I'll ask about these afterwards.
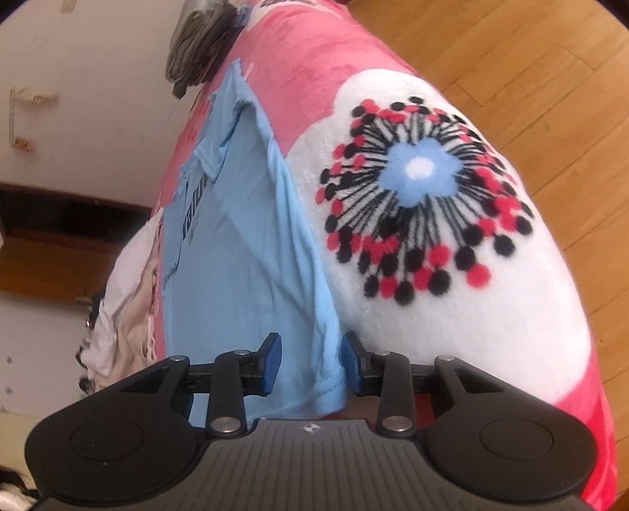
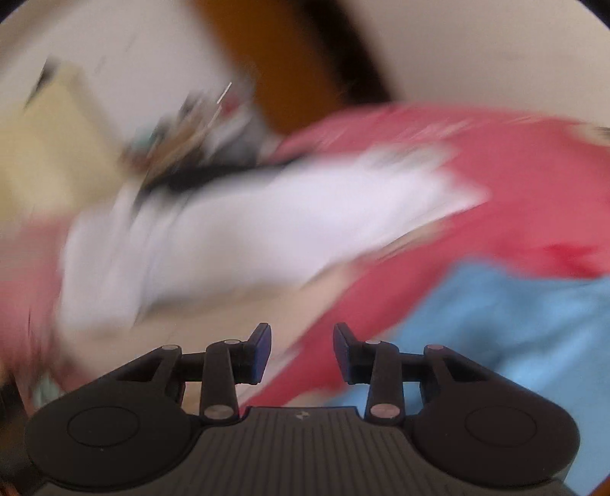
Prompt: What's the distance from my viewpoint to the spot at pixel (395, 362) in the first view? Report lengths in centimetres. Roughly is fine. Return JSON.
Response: {"estimate_cm": 9}

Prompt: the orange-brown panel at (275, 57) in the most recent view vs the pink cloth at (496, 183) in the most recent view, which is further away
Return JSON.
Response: {"estimate": "orange-brown panel"}

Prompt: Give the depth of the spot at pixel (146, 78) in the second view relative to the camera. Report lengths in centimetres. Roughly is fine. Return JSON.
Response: {"estimate_cm": 153}

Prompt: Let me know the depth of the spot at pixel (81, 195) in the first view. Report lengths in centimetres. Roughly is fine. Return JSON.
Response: {"estimate_cm": 174}

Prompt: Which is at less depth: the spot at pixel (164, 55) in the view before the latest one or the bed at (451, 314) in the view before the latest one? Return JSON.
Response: {"estimate": "bed at (451, 314) in the view before the latest one"}

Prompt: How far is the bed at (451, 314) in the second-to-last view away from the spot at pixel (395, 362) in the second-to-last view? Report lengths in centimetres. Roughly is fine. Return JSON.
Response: {"estimate_cm": 4}

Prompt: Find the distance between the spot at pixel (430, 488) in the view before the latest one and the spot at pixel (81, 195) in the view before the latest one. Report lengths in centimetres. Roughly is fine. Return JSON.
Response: {"estimate_cm": 260}

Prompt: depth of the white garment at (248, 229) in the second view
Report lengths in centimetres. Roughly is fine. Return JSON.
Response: {"estimate_cm": 32}

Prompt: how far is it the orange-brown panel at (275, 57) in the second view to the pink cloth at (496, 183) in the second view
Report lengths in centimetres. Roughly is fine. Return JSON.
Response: {"estimate_cm": 203}

